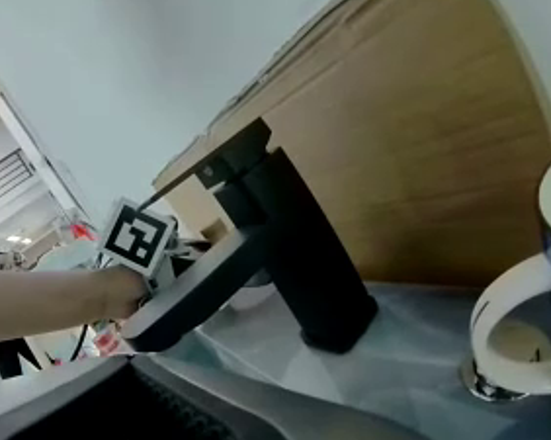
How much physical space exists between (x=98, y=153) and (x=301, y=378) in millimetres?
921

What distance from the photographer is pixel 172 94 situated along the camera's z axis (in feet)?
1.31

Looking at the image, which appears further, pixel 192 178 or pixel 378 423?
pixel 192 178

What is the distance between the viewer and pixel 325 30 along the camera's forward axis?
187 mm

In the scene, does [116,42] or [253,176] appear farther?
[116,42]

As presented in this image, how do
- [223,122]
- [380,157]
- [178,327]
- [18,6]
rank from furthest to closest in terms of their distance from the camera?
[18,6] > [223,122] > [380,157] > [178,327]

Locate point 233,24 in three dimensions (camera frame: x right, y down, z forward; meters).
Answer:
(-0.027, -0.192, 0.267)

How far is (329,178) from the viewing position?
0.27 m

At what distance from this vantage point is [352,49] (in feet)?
0.61

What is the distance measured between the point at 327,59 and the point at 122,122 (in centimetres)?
53.6

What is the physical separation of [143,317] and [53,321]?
0.19m

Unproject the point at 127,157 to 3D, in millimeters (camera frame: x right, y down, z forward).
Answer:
(-365, -166, 682)

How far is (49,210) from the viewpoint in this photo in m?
4.87

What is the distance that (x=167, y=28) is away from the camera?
12.47 inches

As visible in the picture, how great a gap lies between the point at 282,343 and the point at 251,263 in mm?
130

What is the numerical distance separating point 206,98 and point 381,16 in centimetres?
25.3

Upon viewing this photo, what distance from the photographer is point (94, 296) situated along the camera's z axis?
0.27 metres

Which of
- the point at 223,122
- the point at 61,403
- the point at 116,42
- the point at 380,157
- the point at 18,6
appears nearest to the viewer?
the point at 61,403

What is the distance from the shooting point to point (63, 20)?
442 millimetres

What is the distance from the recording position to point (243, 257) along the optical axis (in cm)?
17.4

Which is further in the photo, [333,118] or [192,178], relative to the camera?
[192,178]

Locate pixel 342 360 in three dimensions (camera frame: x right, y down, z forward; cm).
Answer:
(5.4, 9.9, 21.9)

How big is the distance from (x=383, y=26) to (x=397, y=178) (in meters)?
0.10
